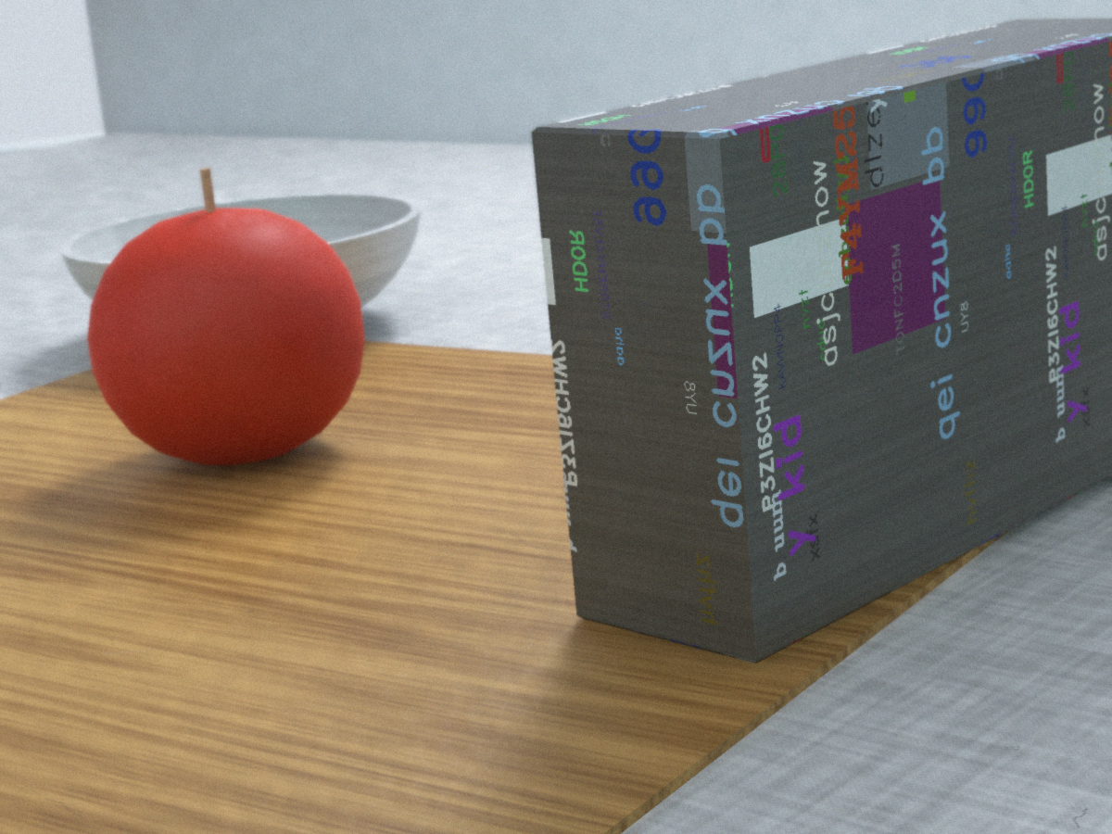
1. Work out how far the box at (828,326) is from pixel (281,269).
Straight line: 16.3 cm.
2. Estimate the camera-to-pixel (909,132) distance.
About 36.2 cm.
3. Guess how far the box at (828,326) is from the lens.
It's 35.2 cm away.
